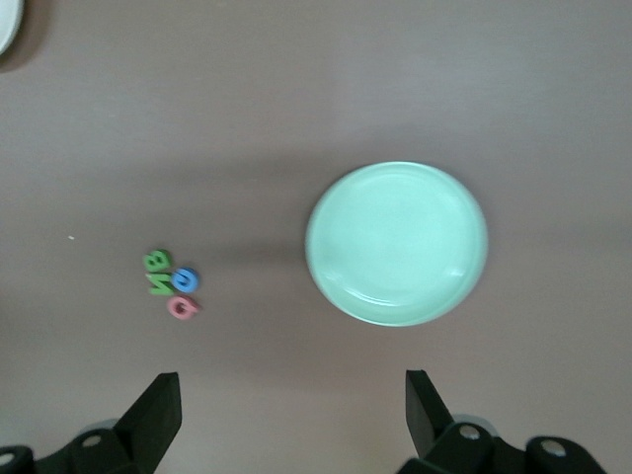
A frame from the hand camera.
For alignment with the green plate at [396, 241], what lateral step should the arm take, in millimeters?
That's 107mm right.
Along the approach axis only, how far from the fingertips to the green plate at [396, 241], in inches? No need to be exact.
Around 12in to go.
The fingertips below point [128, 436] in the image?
No.
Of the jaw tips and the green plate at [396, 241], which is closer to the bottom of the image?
The jaw tips are closer to the bottom edge than the green plate at [396, 241].
